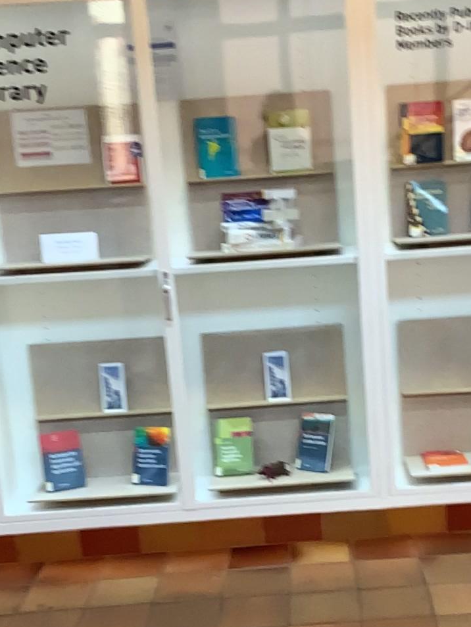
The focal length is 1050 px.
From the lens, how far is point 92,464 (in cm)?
454

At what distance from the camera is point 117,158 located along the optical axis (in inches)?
171

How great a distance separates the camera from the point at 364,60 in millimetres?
3923

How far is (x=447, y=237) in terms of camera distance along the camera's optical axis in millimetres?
4288

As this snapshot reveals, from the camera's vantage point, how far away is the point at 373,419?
4.14 meters

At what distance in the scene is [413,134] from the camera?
4.25m

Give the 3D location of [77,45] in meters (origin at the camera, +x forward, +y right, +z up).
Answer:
(4.33, -0.62, 1.07)

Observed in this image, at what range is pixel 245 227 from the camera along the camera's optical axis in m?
4.15

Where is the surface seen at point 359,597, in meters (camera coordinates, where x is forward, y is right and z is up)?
(3.65, 0.44, -1.01)

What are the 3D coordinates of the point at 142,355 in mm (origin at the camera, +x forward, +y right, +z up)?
(4509, -397, -183)

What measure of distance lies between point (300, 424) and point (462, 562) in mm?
962

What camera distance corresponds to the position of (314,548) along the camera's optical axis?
4106mm

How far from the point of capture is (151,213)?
4.31 meters
